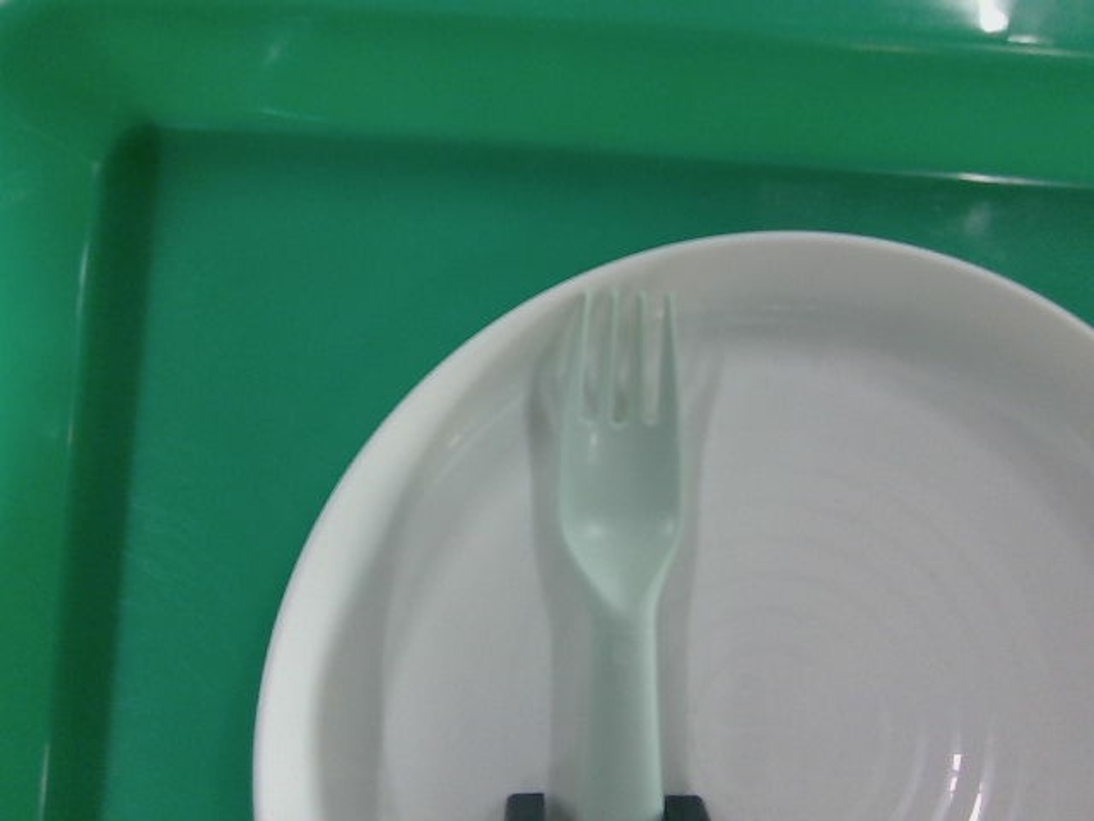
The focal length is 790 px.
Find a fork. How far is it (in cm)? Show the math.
Pixel: (621, 437)
Edges: (568, 555), (672, 555)
Span in the image = 672 - 568 = 104 px
True span ~ 2.0 cm
Depth = focal length * true span / span in the image = 790 * 2.0 / 104 = 15.2 cm
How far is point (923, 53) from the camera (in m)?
0.137
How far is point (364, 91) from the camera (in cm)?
15.3
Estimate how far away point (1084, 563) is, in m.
0.154
